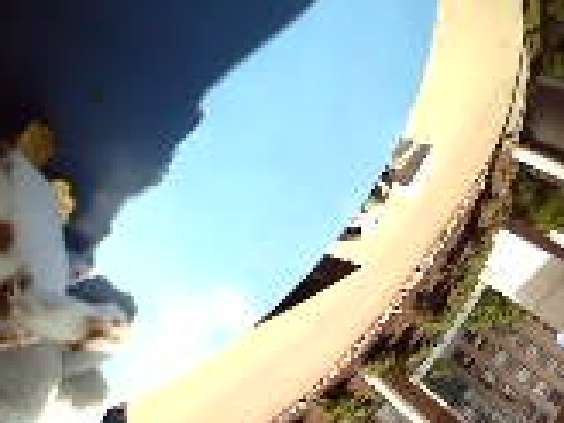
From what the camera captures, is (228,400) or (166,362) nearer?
(166,362)

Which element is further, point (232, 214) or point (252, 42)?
point (232, 214)

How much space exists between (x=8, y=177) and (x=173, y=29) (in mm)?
106

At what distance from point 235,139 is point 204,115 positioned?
0.028 metres

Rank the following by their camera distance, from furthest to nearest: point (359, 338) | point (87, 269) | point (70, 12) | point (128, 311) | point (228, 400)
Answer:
point (359, 338) → point (228, 400) → point (128, 311) → point (87, 269) → point (70, 12)

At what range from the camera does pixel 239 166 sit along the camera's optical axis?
17.5 cm

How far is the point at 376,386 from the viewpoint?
4712mm

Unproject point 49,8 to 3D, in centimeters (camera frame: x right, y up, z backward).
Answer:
(-10.2, 9.1, -6.4)

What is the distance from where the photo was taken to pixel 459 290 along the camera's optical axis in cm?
521.8

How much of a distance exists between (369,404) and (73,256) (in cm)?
743.7

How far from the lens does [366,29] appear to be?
191 millimetres

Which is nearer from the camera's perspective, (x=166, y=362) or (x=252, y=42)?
(x=252, y=42)

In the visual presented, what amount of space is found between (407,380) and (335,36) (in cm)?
682.9

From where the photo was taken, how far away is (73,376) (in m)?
0.119

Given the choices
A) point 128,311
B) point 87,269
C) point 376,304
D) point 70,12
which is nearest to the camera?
point 70,12

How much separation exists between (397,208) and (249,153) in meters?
2.537

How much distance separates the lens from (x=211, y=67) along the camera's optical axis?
0.130 m

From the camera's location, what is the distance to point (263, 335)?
196.7 centimetres

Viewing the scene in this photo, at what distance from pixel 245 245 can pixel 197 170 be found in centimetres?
8.5

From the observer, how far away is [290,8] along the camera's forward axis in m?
0.141

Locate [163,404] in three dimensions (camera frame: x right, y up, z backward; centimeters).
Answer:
(-88.4, -160.5, -170.3)

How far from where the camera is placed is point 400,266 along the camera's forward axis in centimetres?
342.9

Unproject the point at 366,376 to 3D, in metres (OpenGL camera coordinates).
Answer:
(1.808, -3.373, -4.824)
